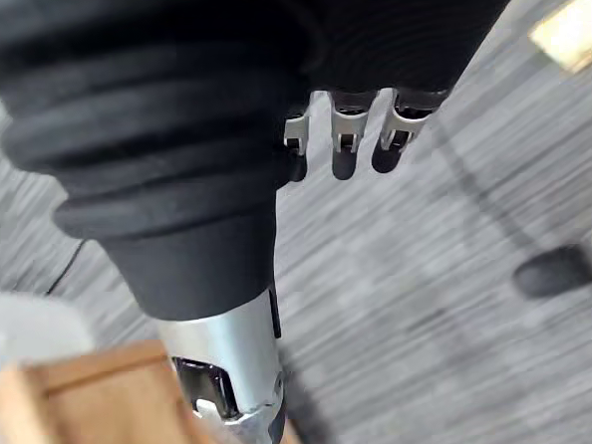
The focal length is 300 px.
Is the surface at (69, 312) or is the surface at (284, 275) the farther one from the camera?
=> the surface at (69, 312)
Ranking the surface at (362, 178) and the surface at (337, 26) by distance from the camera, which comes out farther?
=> the surface at (362, 178)
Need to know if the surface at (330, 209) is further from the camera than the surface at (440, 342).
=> yes
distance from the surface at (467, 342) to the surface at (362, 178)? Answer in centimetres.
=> approximately 35.9 centimetres
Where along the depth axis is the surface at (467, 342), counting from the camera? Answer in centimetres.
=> approximately 49.4 centimetres
